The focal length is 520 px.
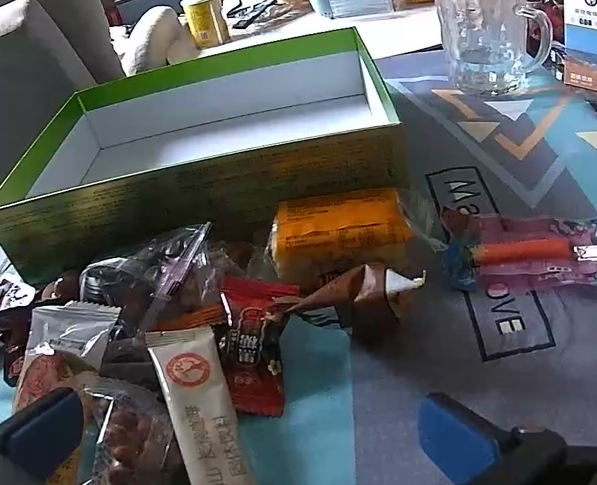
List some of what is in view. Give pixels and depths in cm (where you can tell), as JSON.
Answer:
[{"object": "long cream stick packet", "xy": [209, 428], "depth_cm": 19.7}, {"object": "glass mug", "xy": [491, 32]}, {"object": "orange pack", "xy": [341, 230], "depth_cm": 26.2}, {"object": "pink wrapped snack", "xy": [536, 254], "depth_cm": 26.1}, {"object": "red packet", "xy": [251, 348], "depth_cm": 23.3}, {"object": "patterned tablecloth", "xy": [595, 366], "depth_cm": 20.8}]

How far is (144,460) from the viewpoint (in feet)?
0.61

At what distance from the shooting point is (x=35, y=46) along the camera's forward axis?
1.978 feet

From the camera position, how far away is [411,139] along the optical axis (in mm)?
394

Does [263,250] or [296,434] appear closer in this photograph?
[296,434]

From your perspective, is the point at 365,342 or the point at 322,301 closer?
the point at 322,301

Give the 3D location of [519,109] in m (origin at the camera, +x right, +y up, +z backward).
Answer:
(0.190, 0.115, -0.404)

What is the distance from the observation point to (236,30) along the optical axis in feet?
3.70

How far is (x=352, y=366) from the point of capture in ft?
0.79

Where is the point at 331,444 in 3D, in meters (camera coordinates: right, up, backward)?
(0.015, -0.085, -0.208)

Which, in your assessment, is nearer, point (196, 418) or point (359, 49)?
point (196, 418)

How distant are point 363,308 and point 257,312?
0.182 ft

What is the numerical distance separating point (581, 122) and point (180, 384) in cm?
36.2

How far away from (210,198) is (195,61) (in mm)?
208

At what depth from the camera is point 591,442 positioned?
7.06 inches

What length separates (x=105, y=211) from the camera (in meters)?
0.30

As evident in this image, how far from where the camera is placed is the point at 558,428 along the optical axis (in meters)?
0.19
